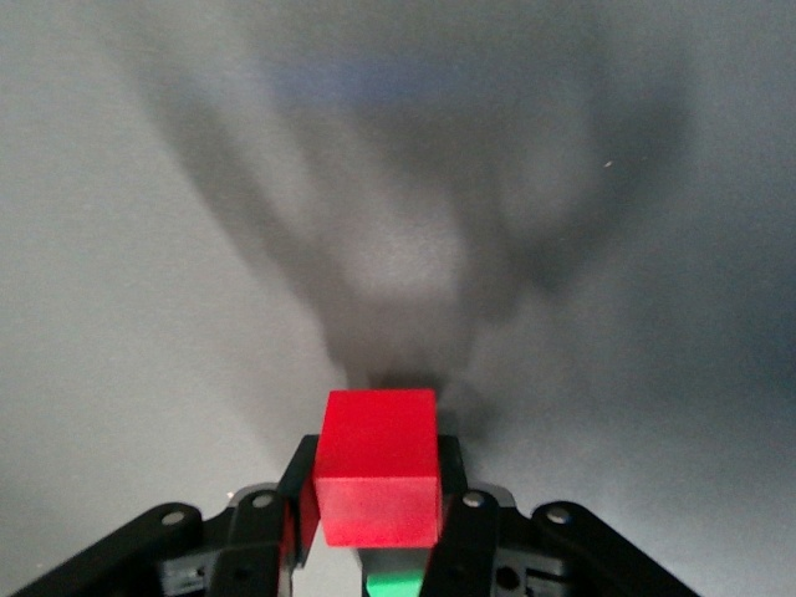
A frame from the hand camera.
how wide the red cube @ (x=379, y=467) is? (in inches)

Around 1.3 inches across.

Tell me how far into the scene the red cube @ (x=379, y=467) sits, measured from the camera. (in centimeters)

It's about 12.8 centimeters away.

